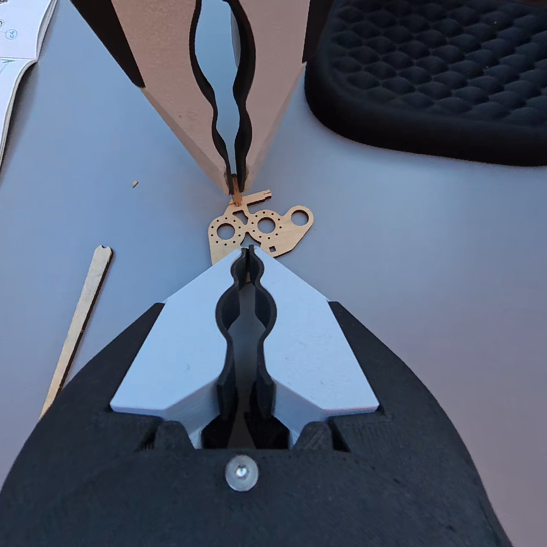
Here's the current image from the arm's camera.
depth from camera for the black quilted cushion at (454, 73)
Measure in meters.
Around 0.187 m.
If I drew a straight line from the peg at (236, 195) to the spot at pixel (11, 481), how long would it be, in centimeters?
Around 14.1 cm.
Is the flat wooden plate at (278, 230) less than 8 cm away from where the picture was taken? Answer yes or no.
No.
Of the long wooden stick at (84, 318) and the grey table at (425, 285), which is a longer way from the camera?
The grey table.
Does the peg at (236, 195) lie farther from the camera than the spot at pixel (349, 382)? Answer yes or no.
Yes.
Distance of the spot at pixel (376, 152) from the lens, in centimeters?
Around 18.7 cm.
